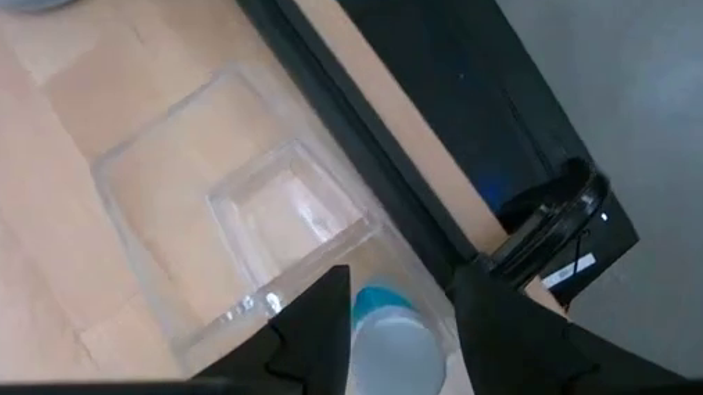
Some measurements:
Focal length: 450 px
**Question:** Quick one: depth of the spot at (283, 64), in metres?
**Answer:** It's 0.207 metres away.

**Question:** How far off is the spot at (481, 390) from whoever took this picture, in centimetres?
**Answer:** Somewhere near 8.7 centimetres.

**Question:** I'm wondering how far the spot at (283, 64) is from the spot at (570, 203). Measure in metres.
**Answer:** About 0.135 metres, straight-line.

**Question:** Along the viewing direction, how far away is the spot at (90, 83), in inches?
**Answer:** I'd estimate 8.6 inches.

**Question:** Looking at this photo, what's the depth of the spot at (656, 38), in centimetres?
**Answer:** Around 104.3 centimetres.

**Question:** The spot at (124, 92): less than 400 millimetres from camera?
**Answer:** yes

